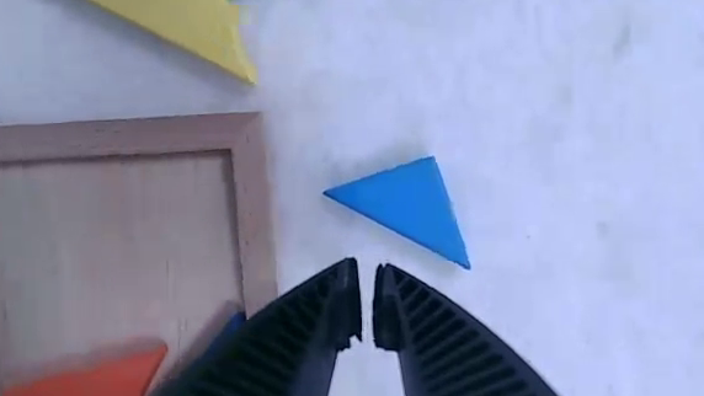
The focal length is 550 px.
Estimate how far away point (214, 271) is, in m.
0.17
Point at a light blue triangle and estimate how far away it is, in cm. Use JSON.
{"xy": [408, 208], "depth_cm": 16.1}
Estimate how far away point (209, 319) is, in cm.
16.9
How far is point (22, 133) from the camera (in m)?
0.17
